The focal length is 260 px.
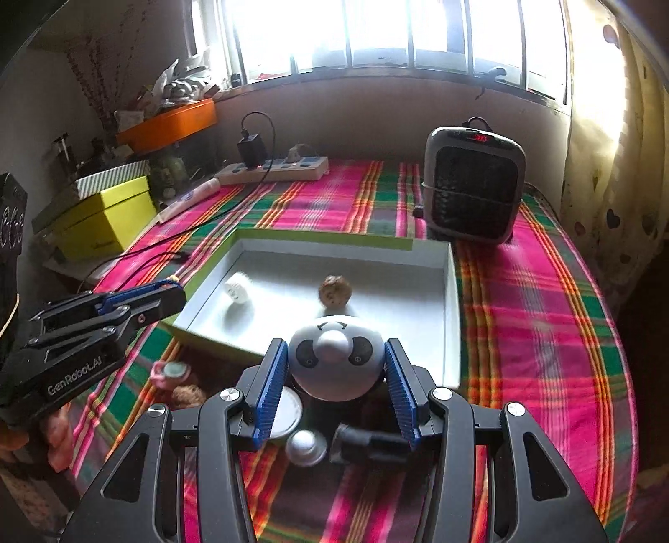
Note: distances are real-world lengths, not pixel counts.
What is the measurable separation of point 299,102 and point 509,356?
63.2cm

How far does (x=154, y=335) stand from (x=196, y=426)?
22.1 cm

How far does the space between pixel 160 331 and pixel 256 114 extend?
57.0cm

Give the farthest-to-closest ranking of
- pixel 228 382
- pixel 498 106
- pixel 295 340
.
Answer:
pixel 498 106 > pixel 228 382 > pixel 295 340

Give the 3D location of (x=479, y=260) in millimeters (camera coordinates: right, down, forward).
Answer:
(166, -22, 258)

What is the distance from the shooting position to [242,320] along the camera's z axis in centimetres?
23.1

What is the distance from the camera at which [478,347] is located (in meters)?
0.184

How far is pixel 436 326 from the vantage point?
0.204m

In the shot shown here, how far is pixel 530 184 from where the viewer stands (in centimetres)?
40.6

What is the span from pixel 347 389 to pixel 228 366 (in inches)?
5.22

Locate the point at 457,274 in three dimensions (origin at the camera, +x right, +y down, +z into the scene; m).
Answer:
(0.130, -0.006, 0.246)

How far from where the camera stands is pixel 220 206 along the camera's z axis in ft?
1.399

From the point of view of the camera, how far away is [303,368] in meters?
0.107

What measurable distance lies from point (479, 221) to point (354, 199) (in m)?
0.197

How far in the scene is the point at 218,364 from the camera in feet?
0.646

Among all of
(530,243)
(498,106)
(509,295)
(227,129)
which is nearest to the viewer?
(509,295)

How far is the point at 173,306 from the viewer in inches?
5.51

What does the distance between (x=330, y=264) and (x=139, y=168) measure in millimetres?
494

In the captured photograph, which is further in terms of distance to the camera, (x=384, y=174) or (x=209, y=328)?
(x=384, y=174)

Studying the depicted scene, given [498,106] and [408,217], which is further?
[498,106]

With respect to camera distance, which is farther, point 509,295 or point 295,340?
point 509,295

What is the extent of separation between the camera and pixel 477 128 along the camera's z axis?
1.429 feet

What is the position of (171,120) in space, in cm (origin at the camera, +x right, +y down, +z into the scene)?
(-35.5, -35.3, 40.3)
